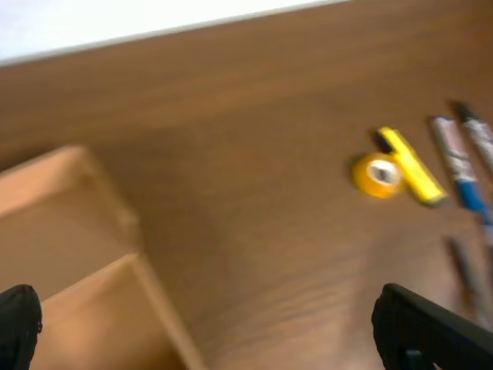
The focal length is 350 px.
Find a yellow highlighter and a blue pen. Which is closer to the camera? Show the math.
Yellow highlighter: pixel (430, 193), depth ≈ 44.3 cm
Blue pen: pixel (444, 126), depth ≈ 49.4 cm
Compare the depths: 44.3 < 49.4
Closer: yellow highlighter
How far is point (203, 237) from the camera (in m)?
0.395
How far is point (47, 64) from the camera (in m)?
0.449
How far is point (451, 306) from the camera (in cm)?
40.5
